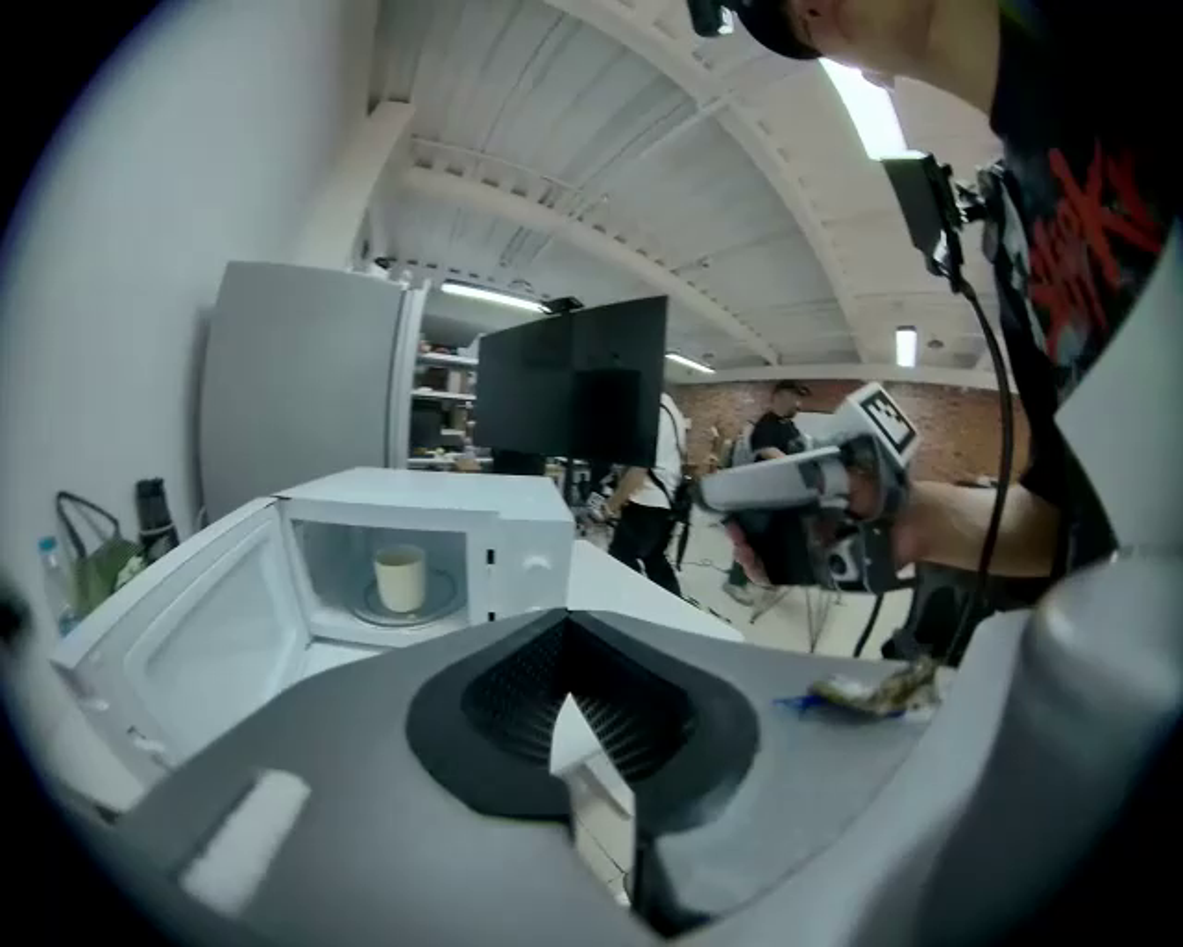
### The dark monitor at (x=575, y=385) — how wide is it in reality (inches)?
28.5 in

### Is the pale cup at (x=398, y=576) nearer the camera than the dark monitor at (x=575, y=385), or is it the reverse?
the pale cup

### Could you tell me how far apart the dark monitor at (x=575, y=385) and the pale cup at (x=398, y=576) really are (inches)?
43.4 in

